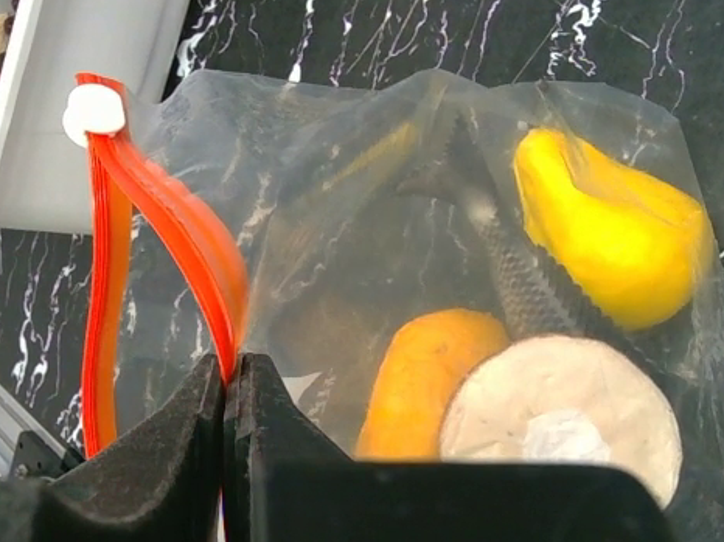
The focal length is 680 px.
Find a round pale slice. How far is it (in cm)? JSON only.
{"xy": [555, 404], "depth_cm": 22.5}
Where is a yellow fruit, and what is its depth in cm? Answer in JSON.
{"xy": [616, 222], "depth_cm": 25.5}
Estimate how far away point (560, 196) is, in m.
0.268
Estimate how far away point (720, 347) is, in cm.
28.2
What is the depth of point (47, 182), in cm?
49.2
